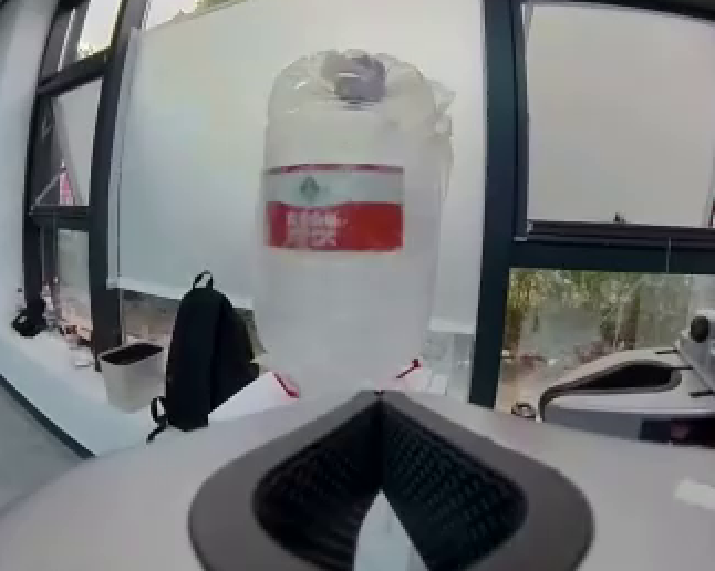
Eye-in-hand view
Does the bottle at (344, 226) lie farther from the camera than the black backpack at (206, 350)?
no

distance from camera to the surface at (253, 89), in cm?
The camera is 113.2 cm from the surface at (253, 89).

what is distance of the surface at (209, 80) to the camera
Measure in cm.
It's 118.9 cm away.

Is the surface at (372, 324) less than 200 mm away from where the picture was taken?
no

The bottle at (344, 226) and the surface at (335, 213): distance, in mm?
I get 18 mm.

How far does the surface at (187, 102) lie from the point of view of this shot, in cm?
124.1 cm, roughly.

